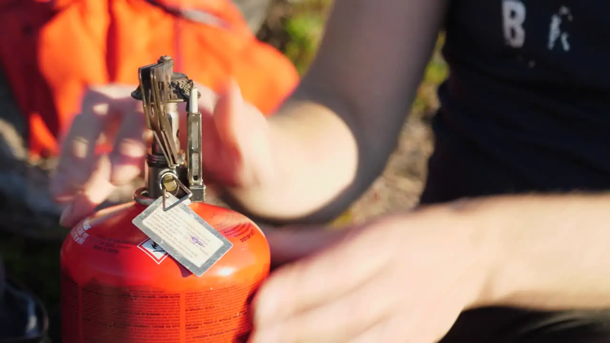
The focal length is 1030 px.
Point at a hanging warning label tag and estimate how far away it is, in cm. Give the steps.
Position in the image: (183, 234)
Edges: (144, 210), (219, 258)
Apparent span = √((219 - 144)² + (258 - 210)²) = 89 px
Physical span ≈ 4.6 cm
Distance from the camera = focal length × physical span / apparent span = 1030 × 4.6 / 89 = 53.2 cm
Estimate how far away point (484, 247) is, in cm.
53.6
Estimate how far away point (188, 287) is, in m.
0.514
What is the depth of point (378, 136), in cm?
74.0
